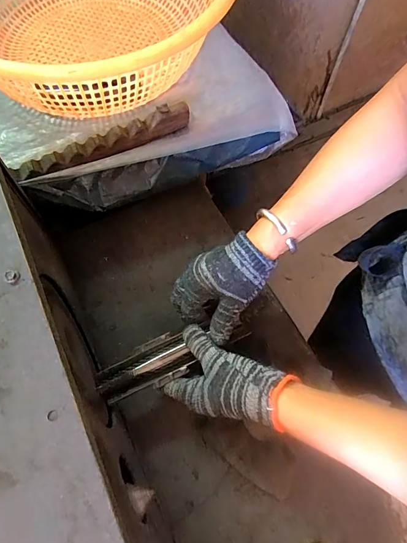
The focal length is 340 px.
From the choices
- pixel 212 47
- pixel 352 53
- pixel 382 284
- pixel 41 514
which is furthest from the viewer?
pixel 352 53

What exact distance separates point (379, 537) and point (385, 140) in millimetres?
424

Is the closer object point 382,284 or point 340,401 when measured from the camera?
point 340,401

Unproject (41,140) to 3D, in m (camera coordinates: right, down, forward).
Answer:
(-0.225, -0.181, 0.445)

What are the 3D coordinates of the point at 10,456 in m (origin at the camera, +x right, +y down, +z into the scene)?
(-0.128, 0.122, 0.211)

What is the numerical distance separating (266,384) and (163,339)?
5.11 inches

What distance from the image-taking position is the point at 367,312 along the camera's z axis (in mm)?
427

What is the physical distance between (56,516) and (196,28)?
45.7 centimetres

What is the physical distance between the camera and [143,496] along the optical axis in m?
0.299

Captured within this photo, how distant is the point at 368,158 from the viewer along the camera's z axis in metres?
0.372

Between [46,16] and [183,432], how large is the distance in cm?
67.3

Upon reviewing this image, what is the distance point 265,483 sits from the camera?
0.401m

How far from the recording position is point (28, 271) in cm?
26.6

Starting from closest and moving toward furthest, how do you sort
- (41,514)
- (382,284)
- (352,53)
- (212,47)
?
(41,514) < (382,284) < (212,47) < (352,53)

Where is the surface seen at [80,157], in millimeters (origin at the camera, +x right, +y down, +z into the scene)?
(-161, -147, 424)

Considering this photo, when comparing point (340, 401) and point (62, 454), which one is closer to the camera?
point (62, 454)

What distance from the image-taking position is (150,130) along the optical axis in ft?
1.490

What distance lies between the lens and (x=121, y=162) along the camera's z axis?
43.7cm

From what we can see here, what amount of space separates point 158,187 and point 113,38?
0.871ft

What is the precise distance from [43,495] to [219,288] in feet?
0.796

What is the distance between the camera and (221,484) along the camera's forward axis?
41.1 cm

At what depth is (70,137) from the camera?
45.1 centimetres
